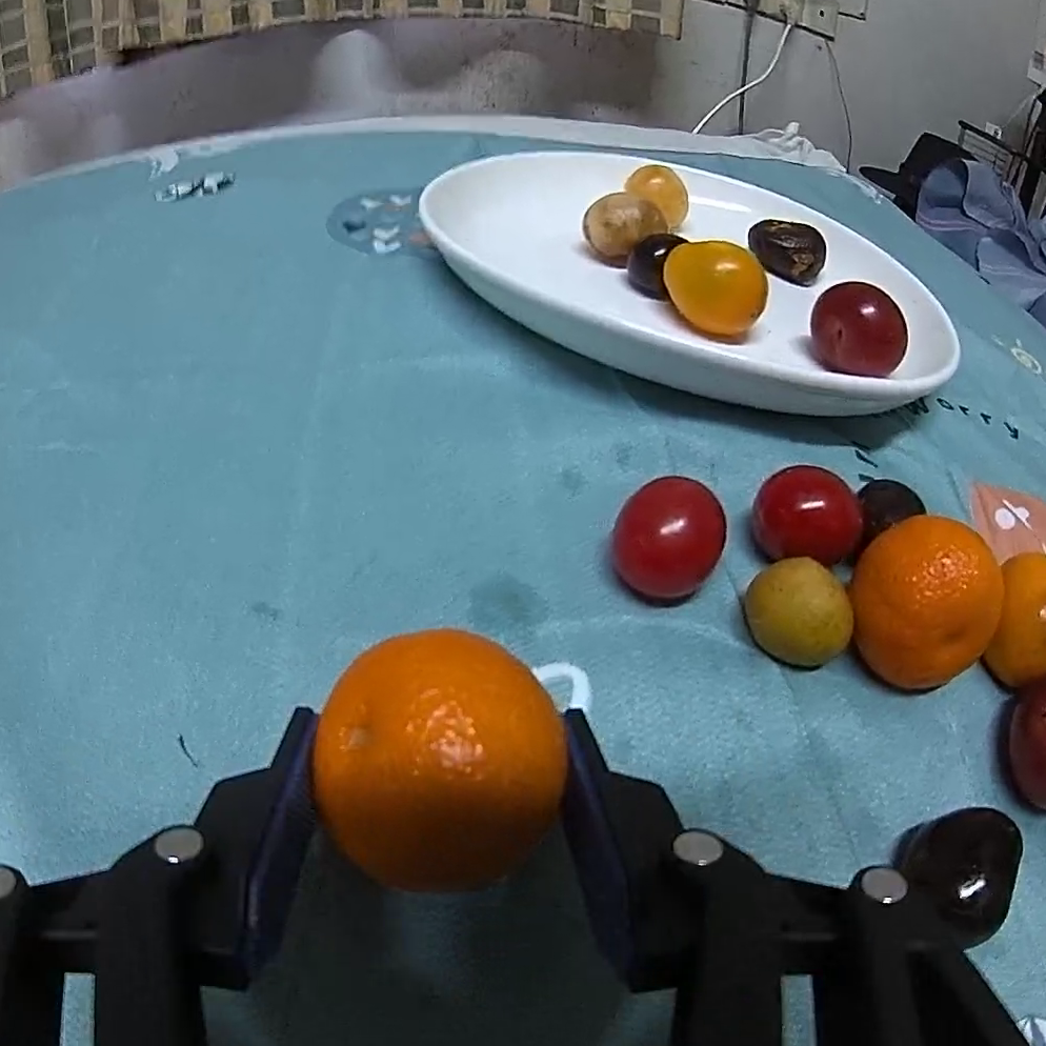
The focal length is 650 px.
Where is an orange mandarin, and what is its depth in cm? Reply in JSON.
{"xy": [442, 758], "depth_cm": 9.1}
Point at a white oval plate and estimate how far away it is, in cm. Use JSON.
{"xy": [521, 293], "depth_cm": 19.4}
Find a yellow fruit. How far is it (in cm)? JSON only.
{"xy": [797, 610], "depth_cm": 13.3}
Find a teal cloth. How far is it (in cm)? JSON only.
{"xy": [68, 482], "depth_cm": 17.8}
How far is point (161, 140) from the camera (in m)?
0.814
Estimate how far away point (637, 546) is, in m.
0.145
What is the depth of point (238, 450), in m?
0.188
